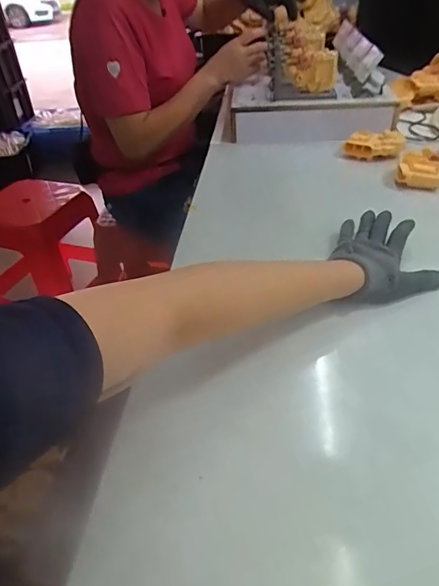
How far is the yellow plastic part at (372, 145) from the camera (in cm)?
77.3
